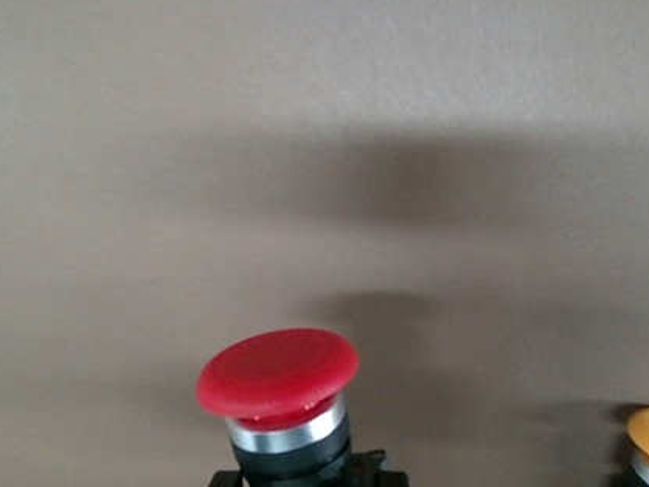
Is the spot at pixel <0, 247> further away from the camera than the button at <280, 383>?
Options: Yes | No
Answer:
Yes
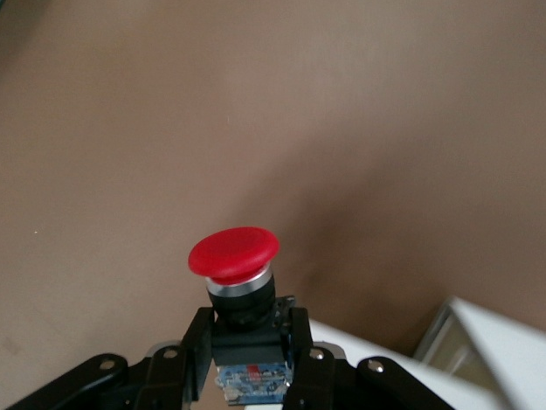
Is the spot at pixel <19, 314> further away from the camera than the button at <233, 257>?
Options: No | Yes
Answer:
Yes
